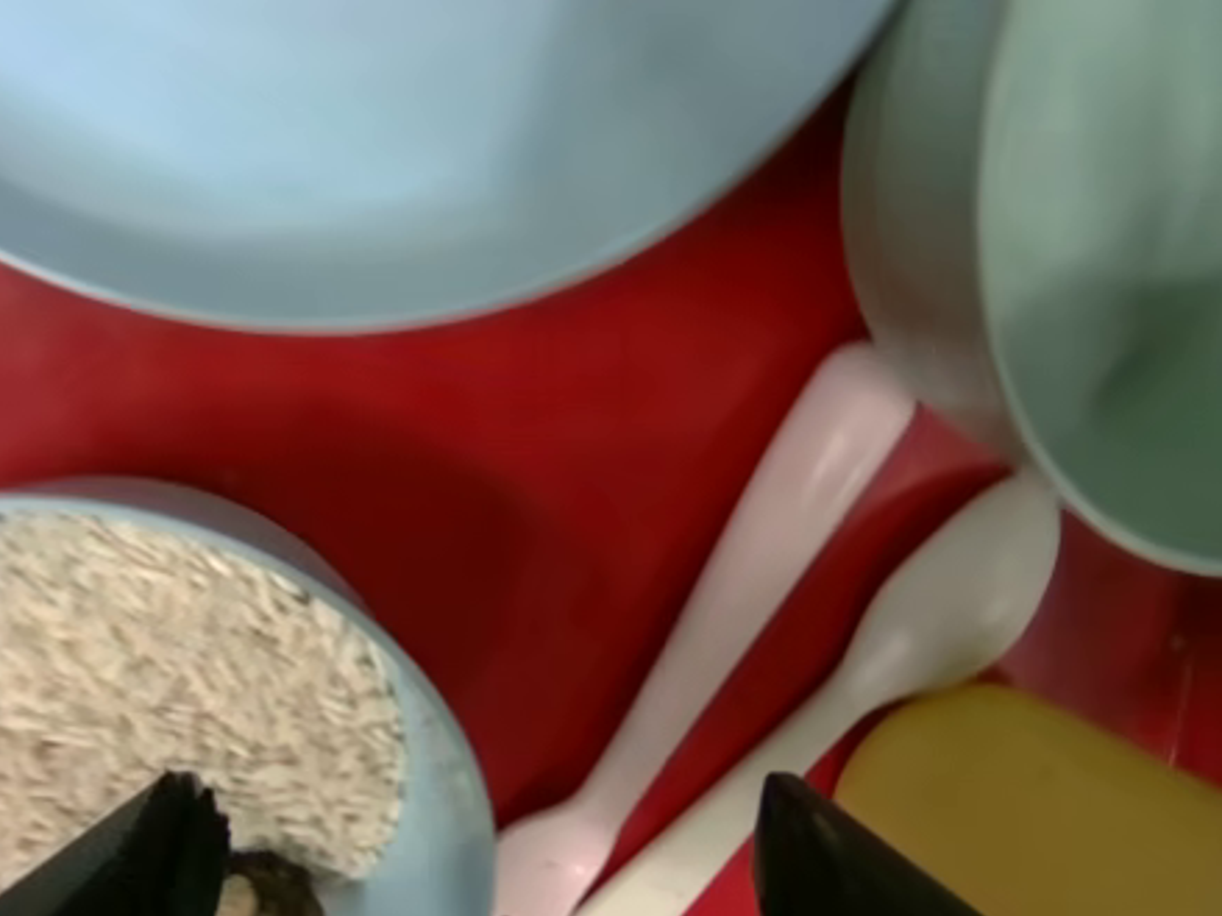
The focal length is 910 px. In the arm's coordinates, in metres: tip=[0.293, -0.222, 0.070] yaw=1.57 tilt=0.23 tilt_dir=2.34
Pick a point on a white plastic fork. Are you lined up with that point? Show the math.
White plastic fork: at (850, 419)
Where the gripper would land: (415, 561)
Error right in the image ≈ 0.084 m
Error up in the image ≈ 0.024 m
Image right, in the arm's axes = (cos(yaw), sin(yaw)) = (cos(1.57), sin(1.57)) = (0.001, 1.000)
Image up, in the arm's axes = (-sin(yaw), cos(yaw)) = (-1.000, 0.001)
Move = error right × image right + error up × image up = 0.084 × (0.001, 1.000) + 0.024 × (-1.000, 0.001) = (-0.024, 0.084) m
New position = tip + move = (0.293, -0.222) + (-0.024, 0.084) = (0.269, -0.138) m
Distance to move = √((-0.024)² + 0.084²) = 0.087 m
Lined up (within 0.02 m)? 0.087 ≥ 0.02, so no
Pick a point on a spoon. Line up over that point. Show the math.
Spoon: at (961, 597)
Where the gripper would land: (415, 561)
Error right in the image ≈ 0.114 m
Error up in the image ≈ -0.014 m
Image right, in the arm's axes = (cos(yaw), sin(yaw)) = (cos(1.57), sin(1.57)) = (0.001, 1.000)
Image up, in the arm's axes = (-sin(yaw), cos(yaw)) = (-1.000, 0.001)
Move = error right × image right + error up × image up = 0.114 × (0.001, 1.000) + (-0.014) × (-1.000, 0.001) = (0.014, 0.114) m
New position = tip + move = (0.293, -0.222) + (0.014, 0.114) = (0.307, -0.108) m
Distance to move = √(0.014² + 0.114²) = 0.115 m
Lined up already (within 0.02 m)? 0.115 ≥ 0.02, so no
